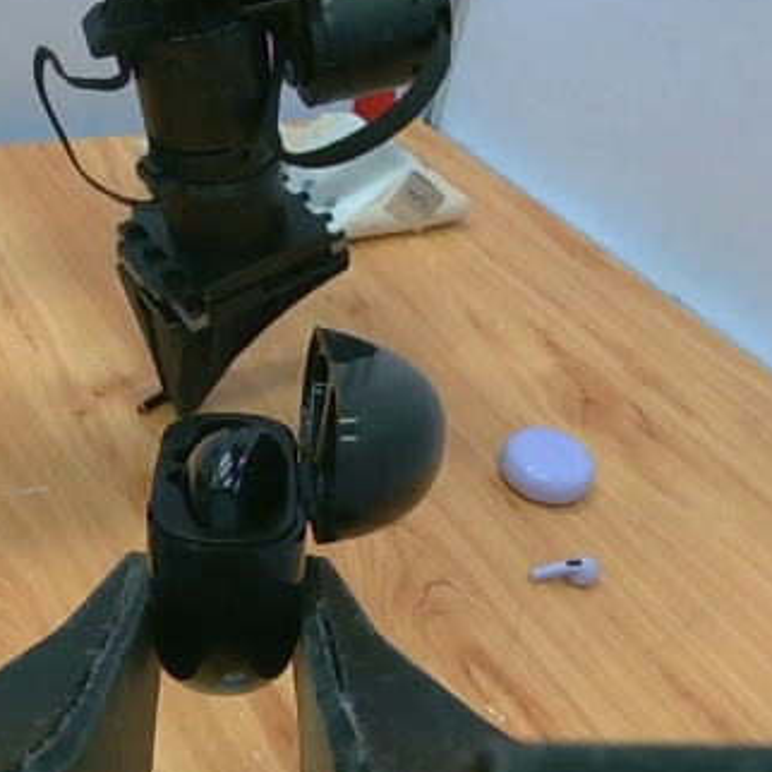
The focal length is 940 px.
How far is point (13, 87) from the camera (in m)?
0.731
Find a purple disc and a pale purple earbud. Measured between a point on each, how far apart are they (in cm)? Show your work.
Purple disc: at (547, 463), depth ≈ 48.6 cm
Pale purple earbud: at (579, 571), depth ≈ 44.4 cm
Difference in the image plane ≈ 5.1 cm
Depth difference = 48.6 - 44.4 = 4.2 cm
Distance = sqrt(difference in the image plane^2 + depth difference^2) = sqrt(5.1^2 + 4.2^2) = 6.6 cm
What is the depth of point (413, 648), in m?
0.407
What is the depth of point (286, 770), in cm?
35.4
